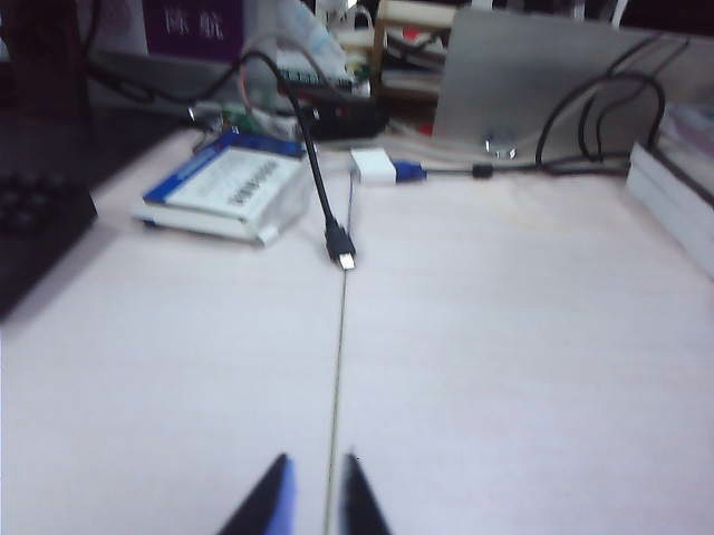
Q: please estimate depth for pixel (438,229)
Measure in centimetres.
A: 46.8 centimetres
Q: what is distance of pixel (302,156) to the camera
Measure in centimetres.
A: 52.3 centimetres
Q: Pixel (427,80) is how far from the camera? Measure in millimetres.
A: 666 millimetres
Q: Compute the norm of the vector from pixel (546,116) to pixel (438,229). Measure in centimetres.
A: 26.7 centimetres
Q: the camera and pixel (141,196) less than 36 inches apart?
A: yes
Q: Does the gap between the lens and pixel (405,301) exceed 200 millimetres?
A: yes
